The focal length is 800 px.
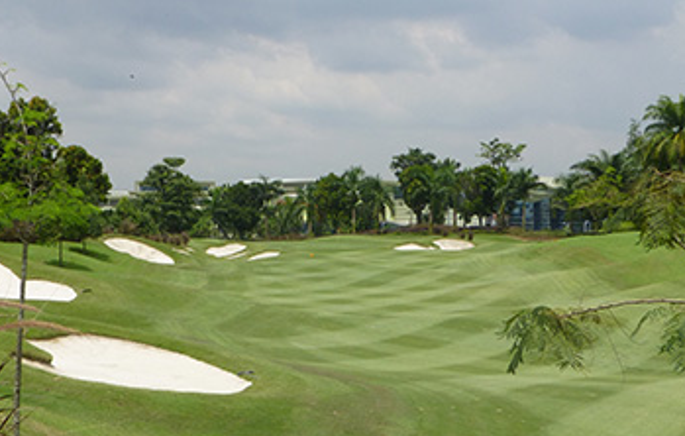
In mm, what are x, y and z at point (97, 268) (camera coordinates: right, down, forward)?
(-13671, 2791, 43528)

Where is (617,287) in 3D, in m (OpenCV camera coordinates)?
(13.06, 3.37, 38.59)

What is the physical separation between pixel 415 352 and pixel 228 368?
1039 cm

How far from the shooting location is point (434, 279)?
1758 inches

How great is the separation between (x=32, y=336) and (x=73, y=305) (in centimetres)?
860

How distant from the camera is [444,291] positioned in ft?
133

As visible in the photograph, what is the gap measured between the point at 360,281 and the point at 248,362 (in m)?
26.6

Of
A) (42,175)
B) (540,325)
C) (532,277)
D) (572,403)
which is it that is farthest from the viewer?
(532,277)

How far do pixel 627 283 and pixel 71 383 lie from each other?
3041 cm

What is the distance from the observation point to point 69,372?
17019 millimetres

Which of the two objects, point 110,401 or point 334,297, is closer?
point 110,401

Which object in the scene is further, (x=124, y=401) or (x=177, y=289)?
(x=177, y=289)

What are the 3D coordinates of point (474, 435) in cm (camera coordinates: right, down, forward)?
(286, 474, 1723)

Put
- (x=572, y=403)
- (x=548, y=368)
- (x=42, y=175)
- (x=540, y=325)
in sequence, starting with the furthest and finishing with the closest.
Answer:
(x=548, y=368) → (x=572, y=403) → (x=42, y=175) → (x=540, y=325)

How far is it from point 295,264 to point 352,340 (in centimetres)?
2966

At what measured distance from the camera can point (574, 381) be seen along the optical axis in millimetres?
23265

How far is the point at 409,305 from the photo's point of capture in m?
37.5

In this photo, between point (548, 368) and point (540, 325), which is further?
point (548, 368)

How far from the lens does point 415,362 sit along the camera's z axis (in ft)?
86.1

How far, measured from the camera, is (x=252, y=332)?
30.5 m

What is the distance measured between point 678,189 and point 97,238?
5140cm

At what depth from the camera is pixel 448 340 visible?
29.9 meters

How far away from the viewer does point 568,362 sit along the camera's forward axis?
8027mm
